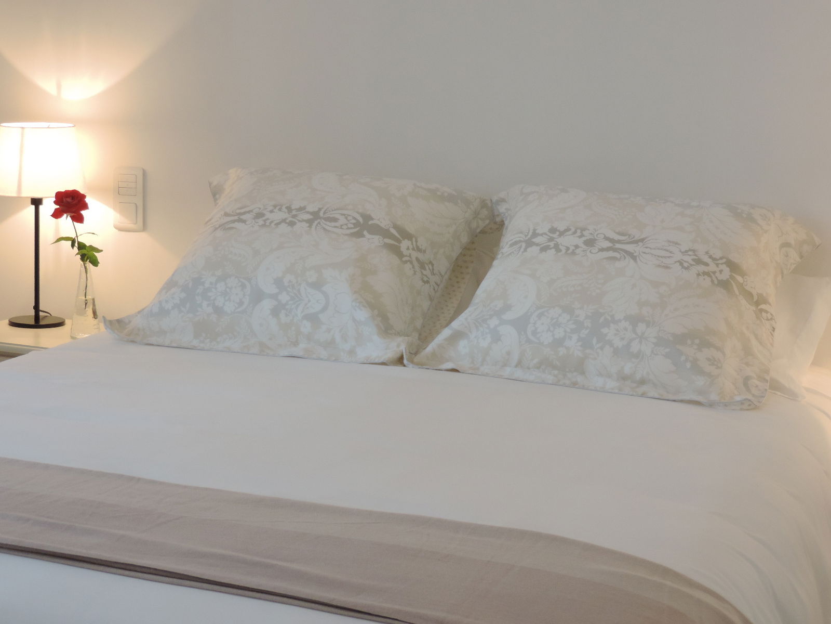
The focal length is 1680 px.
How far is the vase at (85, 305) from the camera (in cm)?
401.6
